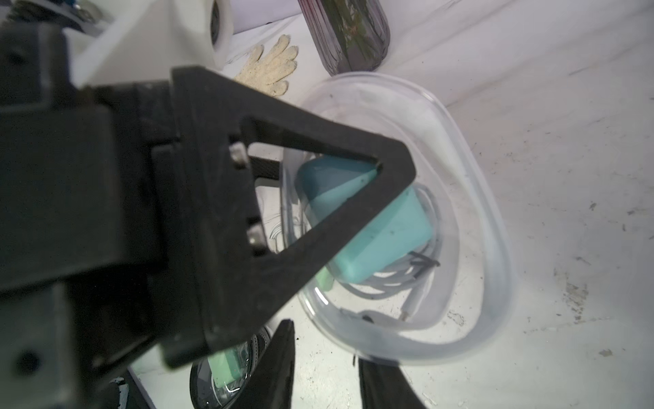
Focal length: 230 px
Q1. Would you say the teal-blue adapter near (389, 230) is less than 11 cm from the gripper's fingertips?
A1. yes

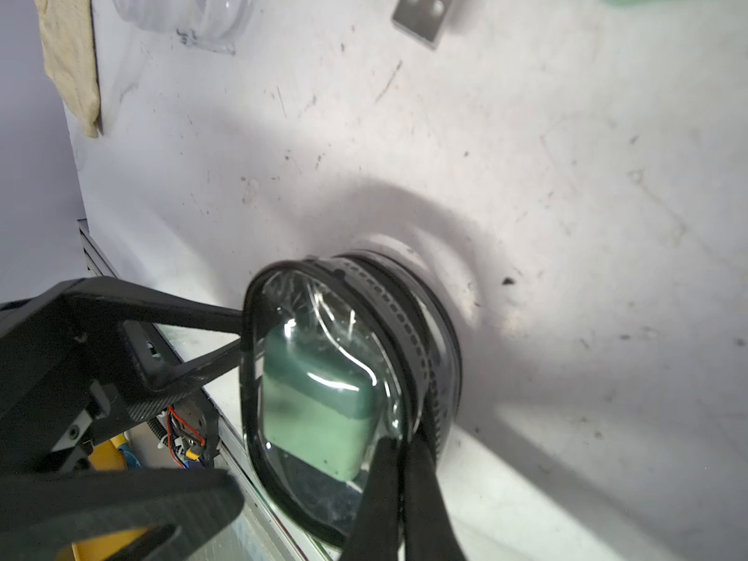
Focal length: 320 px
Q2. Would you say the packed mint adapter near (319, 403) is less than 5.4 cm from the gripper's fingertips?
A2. yes

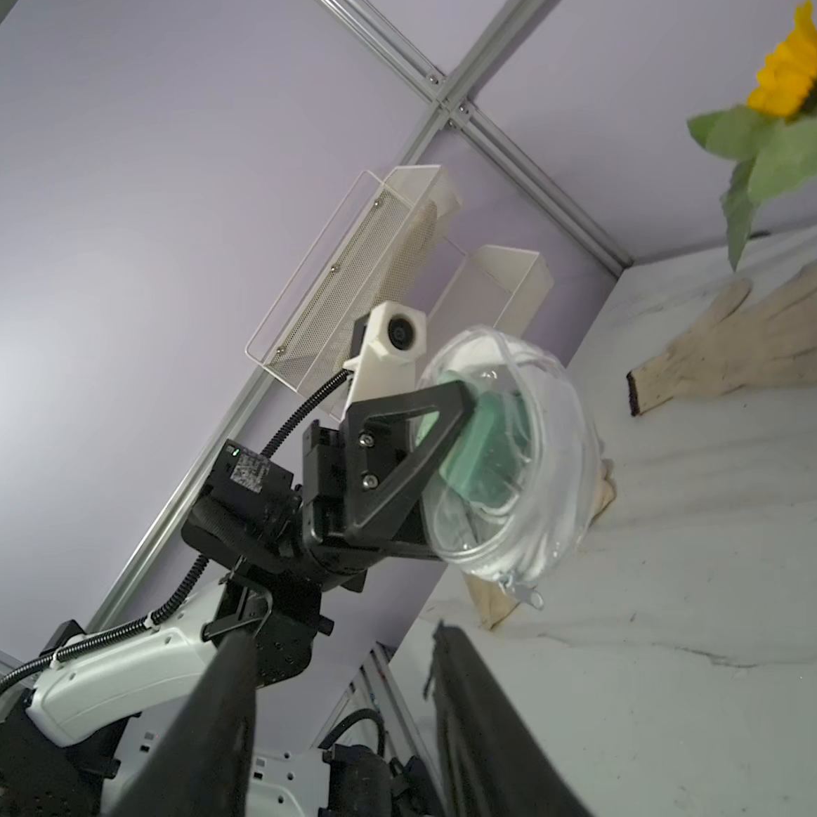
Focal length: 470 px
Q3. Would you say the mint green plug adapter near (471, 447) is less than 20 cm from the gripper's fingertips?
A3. yes

